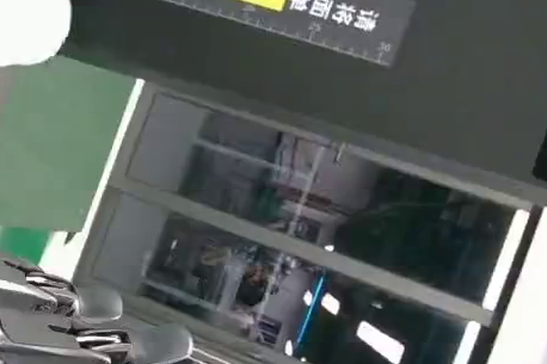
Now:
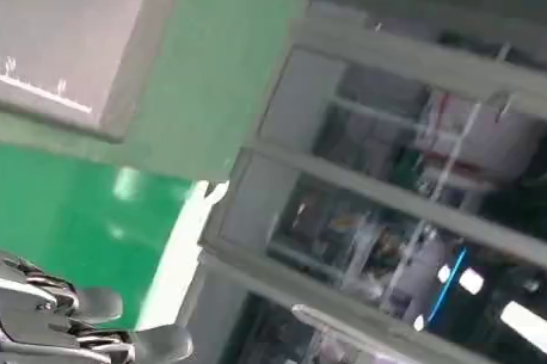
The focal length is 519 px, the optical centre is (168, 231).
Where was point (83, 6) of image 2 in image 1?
out of view
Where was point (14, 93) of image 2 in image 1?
out of view
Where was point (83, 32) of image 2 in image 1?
out of view
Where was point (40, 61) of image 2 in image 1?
out of view
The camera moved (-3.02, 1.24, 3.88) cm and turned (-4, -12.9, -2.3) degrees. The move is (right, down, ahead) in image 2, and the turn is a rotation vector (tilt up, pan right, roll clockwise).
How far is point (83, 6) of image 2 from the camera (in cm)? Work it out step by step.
Same point in image 1: out of view, so can't triangulate
Estimated depth ~ 33.0 cm
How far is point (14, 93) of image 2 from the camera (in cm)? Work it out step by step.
Same point in image 1: out of view, so can't triangulate
Estimated depth ~ 31.2 cm
